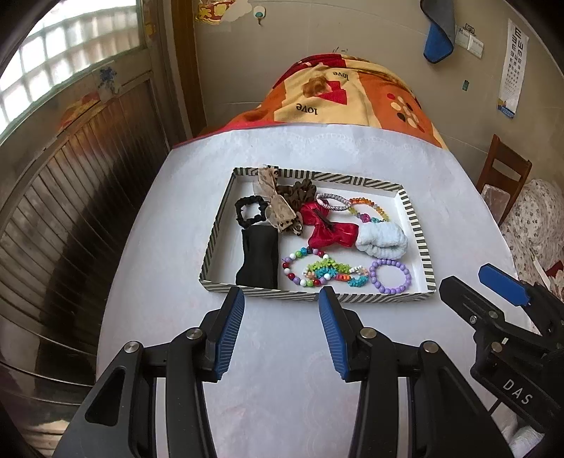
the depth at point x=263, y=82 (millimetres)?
616 millimetres

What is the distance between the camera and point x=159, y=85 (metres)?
0.442 metres

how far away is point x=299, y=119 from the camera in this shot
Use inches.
17.8 inches

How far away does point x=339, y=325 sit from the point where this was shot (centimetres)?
8.3 centimetres

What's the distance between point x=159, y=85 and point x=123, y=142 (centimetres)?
23.0 centimetres

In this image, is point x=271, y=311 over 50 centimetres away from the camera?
no

